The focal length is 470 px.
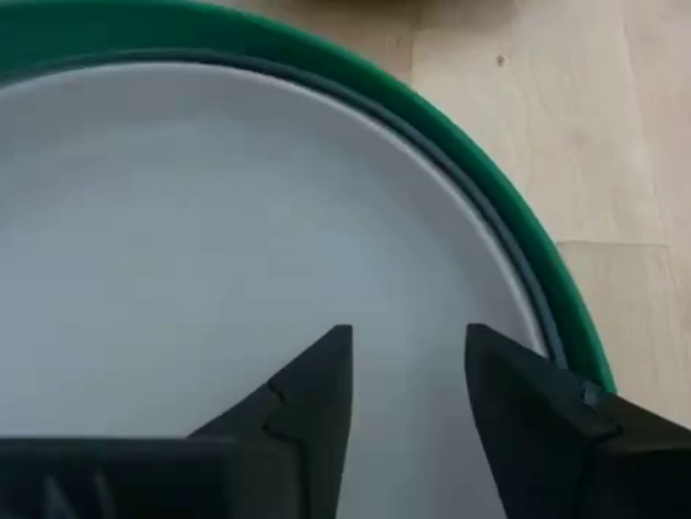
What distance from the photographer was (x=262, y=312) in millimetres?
130

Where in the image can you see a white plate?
(159, 229)

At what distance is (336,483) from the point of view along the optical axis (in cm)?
8.3

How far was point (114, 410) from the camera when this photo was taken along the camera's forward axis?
0.12 meters

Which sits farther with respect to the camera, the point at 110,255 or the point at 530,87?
the point at 530,87

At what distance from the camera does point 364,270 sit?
12.8 centimetres

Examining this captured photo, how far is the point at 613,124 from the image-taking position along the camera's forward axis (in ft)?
0.60

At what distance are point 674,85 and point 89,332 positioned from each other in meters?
0.23

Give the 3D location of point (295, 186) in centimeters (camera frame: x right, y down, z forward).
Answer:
(-1.4, -2.1, 13.5)

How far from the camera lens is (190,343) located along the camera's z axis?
129 millimetres

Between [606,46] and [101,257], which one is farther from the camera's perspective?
[606,46]

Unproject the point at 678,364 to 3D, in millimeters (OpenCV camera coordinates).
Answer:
(109, 34, 147)

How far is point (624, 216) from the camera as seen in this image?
16.7 centimetres

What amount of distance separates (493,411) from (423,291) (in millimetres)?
42

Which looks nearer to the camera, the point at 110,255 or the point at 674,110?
the point at 110,255

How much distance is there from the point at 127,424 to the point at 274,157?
0.269ft

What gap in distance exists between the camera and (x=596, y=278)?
0.16 meters

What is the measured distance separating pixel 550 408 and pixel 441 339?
0.177 feet
